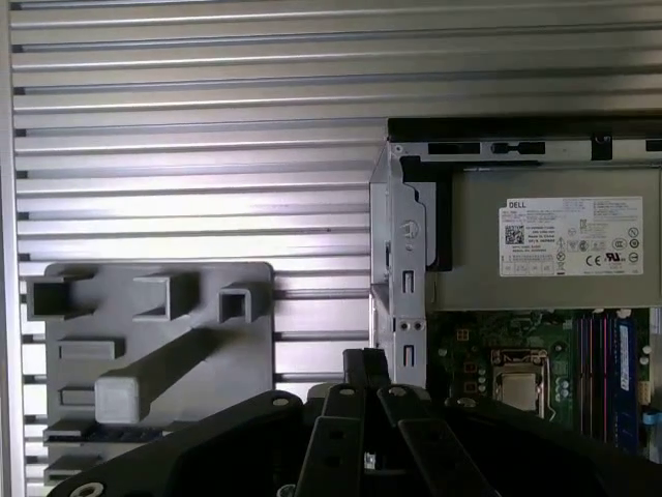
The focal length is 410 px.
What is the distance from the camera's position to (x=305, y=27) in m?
0.37

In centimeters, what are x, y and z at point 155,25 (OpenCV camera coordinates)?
(-16.4, -21.2, 37.8)

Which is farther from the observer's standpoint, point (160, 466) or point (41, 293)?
point (41, 293)

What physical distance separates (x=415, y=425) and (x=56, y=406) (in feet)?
1.36

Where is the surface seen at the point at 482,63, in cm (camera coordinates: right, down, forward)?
(13.5, -17.0, 36.4)

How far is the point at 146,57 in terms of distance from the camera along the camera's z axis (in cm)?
38.0

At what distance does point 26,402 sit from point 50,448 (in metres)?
0.05

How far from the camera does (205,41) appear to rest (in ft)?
1.23

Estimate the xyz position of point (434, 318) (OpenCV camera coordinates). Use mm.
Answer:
(93, 59, 366)

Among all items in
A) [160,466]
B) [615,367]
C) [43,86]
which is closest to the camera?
[160,466]

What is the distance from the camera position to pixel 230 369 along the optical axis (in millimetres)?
381

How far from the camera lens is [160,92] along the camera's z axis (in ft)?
1.25

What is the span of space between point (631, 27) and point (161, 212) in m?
0.46

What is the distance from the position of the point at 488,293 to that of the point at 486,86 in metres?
0.23

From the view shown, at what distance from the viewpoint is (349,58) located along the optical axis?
37.0 centimetres

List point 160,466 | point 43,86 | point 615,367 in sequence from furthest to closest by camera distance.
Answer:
1. point 43,86
2. point 615,367
3. point 160,466

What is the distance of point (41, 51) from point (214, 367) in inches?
13.47

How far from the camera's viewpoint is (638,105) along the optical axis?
0.36m

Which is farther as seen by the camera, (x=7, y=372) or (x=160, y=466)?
(x=7, y=372)

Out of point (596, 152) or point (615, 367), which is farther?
point (615, 367)

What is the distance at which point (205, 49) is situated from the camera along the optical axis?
1.235 ft

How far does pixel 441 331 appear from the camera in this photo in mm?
366

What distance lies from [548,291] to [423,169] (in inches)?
3.79
